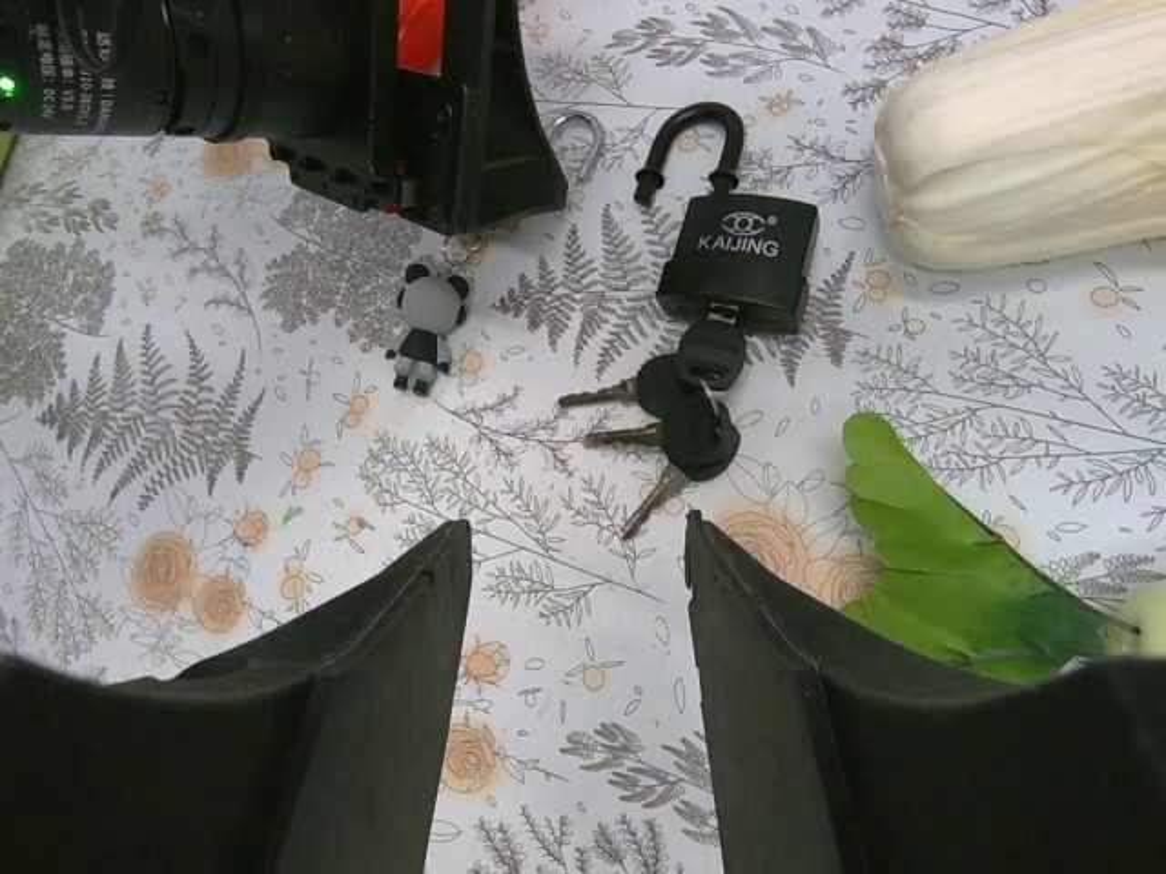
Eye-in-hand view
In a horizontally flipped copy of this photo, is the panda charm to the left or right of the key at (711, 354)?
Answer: right
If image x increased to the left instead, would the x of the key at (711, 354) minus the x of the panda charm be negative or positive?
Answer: negative
